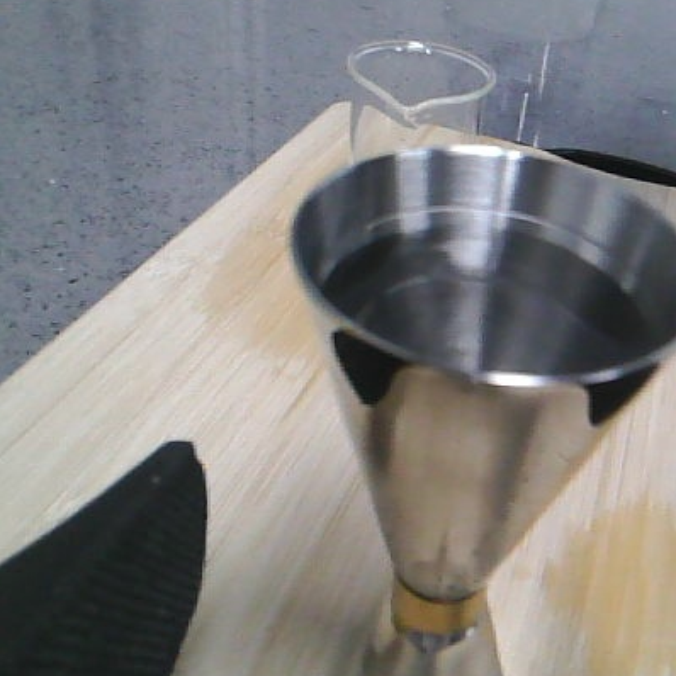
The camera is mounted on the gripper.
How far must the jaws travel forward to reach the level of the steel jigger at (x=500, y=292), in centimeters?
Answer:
1.1 centimeters
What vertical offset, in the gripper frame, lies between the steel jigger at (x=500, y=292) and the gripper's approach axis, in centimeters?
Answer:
2.7 centimeters up
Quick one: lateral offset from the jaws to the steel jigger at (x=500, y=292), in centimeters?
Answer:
0.6 centimeters to the right
